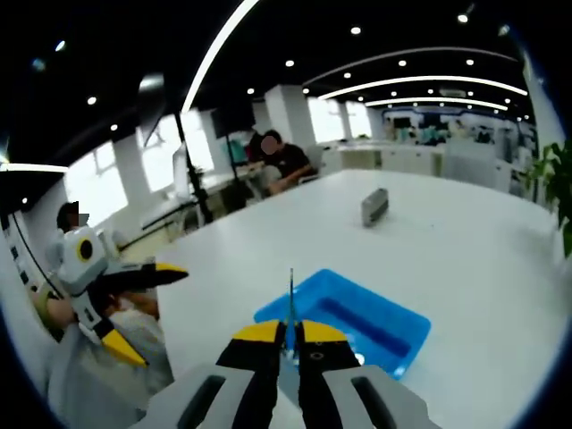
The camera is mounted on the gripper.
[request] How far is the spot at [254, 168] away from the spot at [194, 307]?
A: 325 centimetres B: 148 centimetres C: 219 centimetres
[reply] C
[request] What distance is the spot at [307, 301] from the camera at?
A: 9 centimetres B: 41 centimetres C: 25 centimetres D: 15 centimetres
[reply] C
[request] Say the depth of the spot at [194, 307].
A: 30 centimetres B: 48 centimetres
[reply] A
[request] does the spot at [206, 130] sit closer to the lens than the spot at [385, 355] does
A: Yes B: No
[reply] B
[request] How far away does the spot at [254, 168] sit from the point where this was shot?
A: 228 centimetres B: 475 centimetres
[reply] A
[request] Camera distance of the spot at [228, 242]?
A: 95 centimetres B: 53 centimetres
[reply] B
